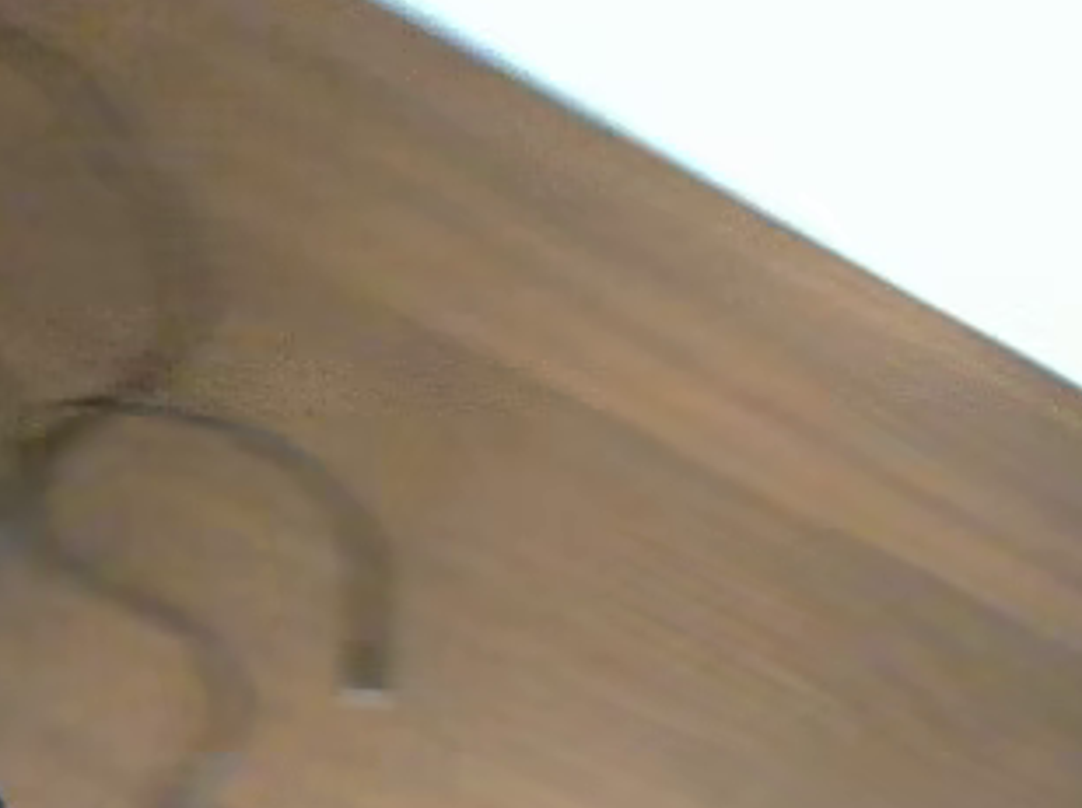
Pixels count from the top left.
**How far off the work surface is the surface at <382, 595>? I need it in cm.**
Its height is 0.0 centimetres.

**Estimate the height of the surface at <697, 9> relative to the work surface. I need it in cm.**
Its height is 9.0 centimetres.

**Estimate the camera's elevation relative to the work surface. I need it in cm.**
The camera is at 49.5 centimetres.

